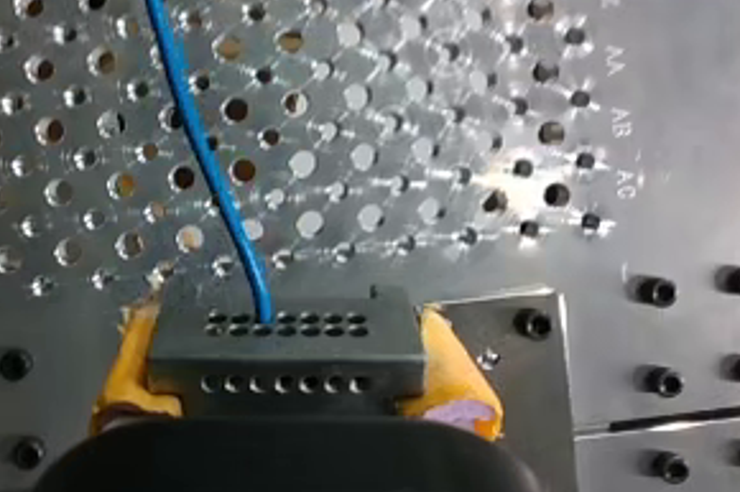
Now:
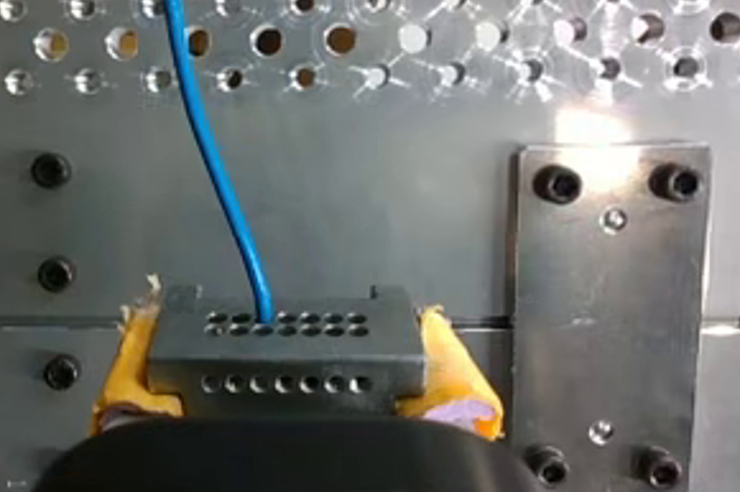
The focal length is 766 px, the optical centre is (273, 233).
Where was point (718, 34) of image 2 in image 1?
[551, 200]
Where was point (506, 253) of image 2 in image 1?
hidden
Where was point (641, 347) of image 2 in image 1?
[527, 459]
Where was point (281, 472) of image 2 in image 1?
on the gripper
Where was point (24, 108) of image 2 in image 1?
out of view
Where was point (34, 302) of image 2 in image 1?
[9, 479]
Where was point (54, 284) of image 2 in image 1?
[26, 463]
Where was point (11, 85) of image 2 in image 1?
out of view
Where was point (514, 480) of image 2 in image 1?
on the gripper
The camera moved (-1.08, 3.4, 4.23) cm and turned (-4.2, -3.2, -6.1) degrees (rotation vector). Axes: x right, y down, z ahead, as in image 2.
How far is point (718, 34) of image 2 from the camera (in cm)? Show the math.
In image 1: (551, 200)
Lens distortion: small
Corrected for the turn = (551, 200) rotated by (4.2, 3.2, 6.1) degrees = (607, 175)
Parallax in y = 175 - 34 = 141 px
Pixels from centre = 175 - 233 = -58 px
Depth = (focal length * move down - pixels from centre * move ahead) / parallax = (766 * 3.4 - (-58) * 4.23) / 141 = (2604.4 - (-245.34)) / 141 = 2849.74 / 141 = 20.2 cm
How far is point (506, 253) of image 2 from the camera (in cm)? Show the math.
In image 1: hidden, so can't triangulate
Depth ~ 21.4 cm
